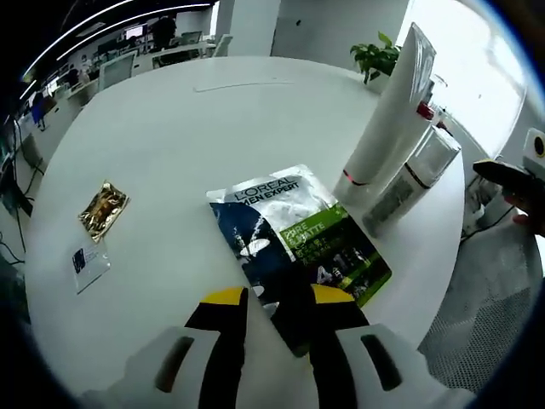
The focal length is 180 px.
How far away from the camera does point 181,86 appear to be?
352 millimetres

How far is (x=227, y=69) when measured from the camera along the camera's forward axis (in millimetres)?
483

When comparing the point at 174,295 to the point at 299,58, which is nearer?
the point at 174,295

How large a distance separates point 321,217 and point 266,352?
126 mm

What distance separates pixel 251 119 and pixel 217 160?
0.11m

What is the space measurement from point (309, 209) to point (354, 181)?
0.05 metres

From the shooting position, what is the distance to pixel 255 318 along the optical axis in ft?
0.37

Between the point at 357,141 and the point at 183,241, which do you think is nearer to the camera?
the point at 183,241

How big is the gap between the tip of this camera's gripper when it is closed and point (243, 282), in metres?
0.02

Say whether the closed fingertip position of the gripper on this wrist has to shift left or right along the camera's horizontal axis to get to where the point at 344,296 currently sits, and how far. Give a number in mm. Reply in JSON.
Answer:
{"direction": "right", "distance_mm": 40}

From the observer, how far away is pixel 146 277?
112 mm

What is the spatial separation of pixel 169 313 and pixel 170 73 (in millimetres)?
738

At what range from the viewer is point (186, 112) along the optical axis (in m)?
0.26

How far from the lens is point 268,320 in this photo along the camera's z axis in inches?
4.42

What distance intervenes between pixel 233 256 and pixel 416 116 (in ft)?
0.67

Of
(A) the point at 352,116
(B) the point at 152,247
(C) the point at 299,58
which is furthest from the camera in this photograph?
(C) the point at 299,58

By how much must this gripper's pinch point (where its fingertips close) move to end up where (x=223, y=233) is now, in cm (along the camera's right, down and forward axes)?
(-4.1, -2.7, 2.0)

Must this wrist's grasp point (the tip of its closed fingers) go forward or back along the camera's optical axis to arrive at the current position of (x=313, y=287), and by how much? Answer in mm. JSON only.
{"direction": "back", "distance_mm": 26}

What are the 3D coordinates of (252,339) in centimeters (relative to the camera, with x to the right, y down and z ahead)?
(-1.7, 9.7, 10.2)

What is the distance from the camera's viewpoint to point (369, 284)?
0.445ft

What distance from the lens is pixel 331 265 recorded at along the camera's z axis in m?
0.14

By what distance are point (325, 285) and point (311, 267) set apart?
20mm

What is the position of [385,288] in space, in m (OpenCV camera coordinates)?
(0.106, 0.082, 0.137)

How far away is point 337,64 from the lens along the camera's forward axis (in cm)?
202.9

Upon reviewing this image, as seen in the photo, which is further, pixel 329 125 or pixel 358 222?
pixel 329 125

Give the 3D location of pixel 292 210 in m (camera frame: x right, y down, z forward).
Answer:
(0.015, 0.006, 0.165)

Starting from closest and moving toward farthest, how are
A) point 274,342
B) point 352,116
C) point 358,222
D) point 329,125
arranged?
point 274,342, point 358,222, point 329,125, point 352,116
